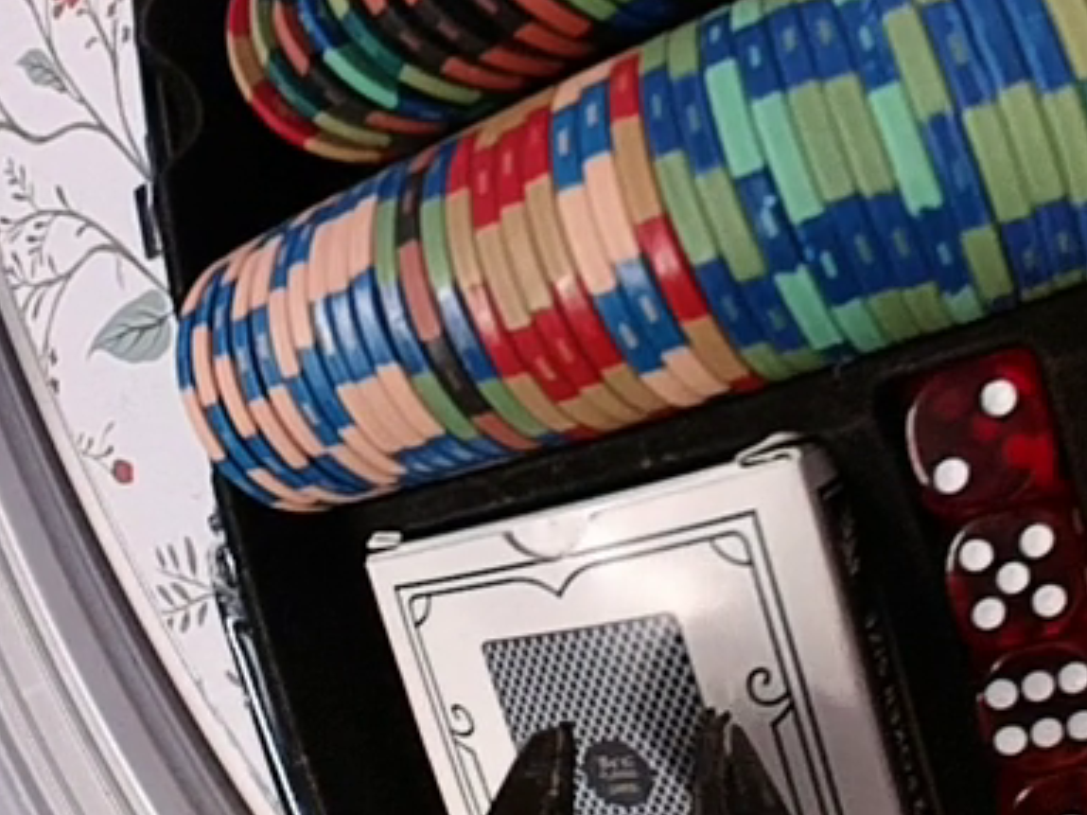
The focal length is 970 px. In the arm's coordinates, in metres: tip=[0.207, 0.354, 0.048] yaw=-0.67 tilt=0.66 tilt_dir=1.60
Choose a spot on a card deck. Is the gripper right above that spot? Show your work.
Card deck: at (645, 688)
Going straight down, the gripper lands at: (632, 763)
Gap right in the image ≈ -0.005 m
Gap up in the image ≈ 0.004 m
Image right, in the arm's axes = (cos(yaw), sin(yaw)) = (cos(-0.67), sin(-0.67)) = (0.784, -0.621)
Image up, in the arm's axes = (-sin(yaw), cos(yaw)) = (0.621, 0.784)
Move = gap right · image right + gap up · image up = -0.005 · (0.784, -0.621) + 0.004 · (0.621, 0.784) = (-0.001, 0.006) m
Target = tip + move = (0.207, 0.354) + (-0.001, 0.006) = (0.206, 0.360) m
Length of the move = √((-0.001)² + 0.006²) = 0.006 m
Lined up (within 0.02 m)? 0.006 < 0.02, so yes
